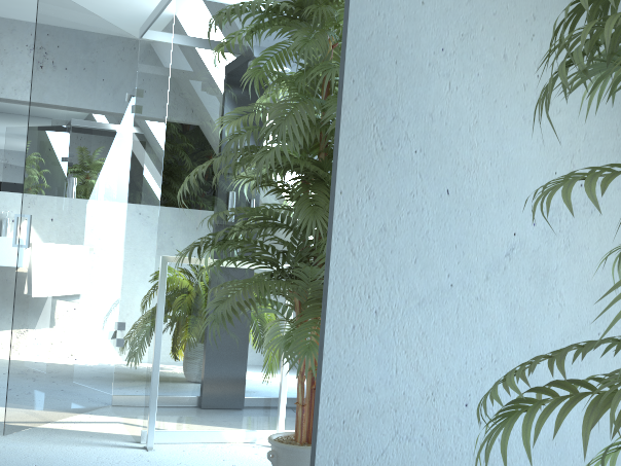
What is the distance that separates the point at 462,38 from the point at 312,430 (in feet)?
3.27

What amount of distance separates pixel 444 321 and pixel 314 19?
772mm

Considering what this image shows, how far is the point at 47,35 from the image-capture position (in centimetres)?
190

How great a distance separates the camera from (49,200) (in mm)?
1897

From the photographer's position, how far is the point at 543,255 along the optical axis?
2272 mm

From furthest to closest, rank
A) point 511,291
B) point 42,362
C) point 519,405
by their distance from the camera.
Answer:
point 511,291
point 42,362
point 519,405

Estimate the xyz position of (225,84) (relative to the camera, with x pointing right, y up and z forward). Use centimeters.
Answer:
(-18, 32, 202)

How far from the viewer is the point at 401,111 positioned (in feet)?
7.03

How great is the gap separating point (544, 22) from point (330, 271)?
84cm

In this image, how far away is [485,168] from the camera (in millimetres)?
2217

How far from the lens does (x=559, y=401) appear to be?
122 cm

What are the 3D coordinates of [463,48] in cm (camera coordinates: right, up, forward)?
(37, 44, 220)

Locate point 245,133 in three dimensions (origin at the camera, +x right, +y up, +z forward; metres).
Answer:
(-0.14, 0.22, 2.03)

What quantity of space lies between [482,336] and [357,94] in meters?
0.66

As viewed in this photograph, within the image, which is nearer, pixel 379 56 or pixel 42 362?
pixel 42 362

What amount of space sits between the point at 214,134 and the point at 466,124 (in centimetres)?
62

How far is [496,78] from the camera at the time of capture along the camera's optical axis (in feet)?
7.31

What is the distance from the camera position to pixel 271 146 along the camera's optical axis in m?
2.05

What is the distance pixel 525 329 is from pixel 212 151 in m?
0.90

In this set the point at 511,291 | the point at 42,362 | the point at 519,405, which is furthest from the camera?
the point at 511,291

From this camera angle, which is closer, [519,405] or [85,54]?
[519,405]

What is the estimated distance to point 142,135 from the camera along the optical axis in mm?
1960

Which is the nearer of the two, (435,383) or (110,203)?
(110,203)
